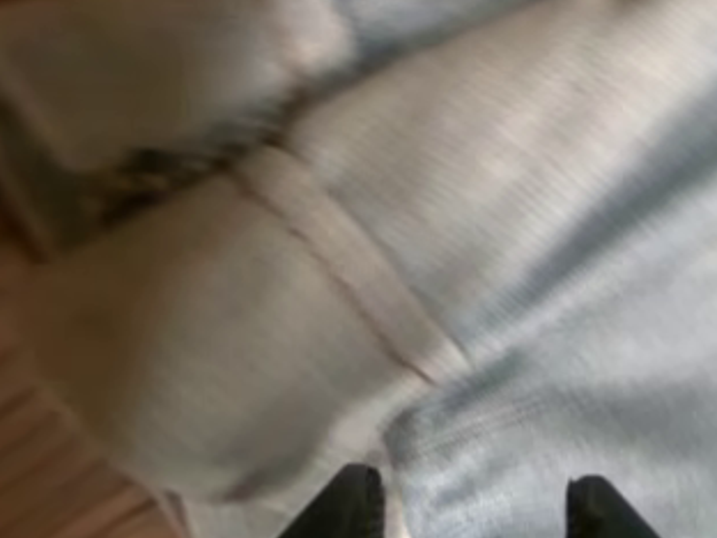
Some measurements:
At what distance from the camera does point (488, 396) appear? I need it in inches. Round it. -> about 6 in
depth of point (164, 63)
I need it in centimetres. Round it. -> about 11 cm
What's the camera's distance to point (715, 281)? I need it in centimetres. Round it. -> about 16 cm
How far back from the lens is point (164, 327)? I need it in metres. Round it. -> about 0.12 m
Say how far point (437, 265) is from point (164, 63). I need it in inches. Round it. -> about 2 in
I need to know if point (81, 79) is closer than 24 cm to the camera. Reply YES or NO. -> YES
